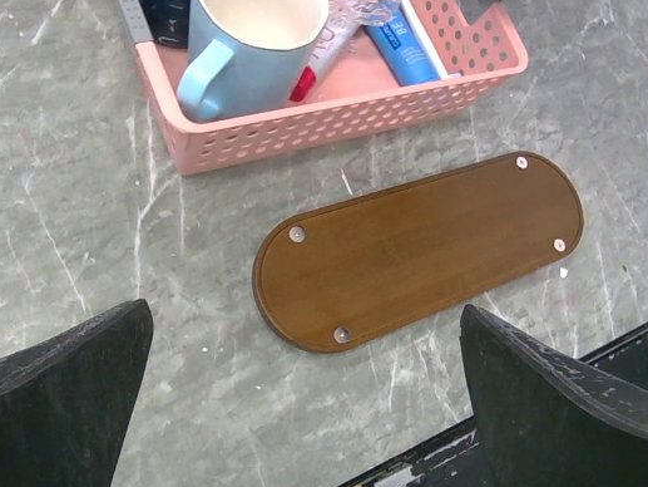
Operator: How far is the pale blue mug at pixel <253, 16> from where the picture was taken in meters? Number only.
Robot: 0.344
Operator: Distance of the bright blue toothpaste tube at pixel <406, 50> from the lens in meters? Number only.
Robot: 0.469
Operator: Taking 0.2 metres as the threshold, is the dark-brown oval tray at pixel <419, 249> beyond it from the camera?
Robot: Yes.
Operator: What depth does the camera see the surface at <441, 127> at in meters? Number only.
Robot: 0.492
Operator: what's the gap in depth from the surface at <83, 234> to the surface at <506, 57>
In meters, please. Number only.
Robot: 0.081
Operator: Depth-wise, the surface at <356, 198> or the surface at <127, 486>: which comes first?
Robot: surface at <127, 486>
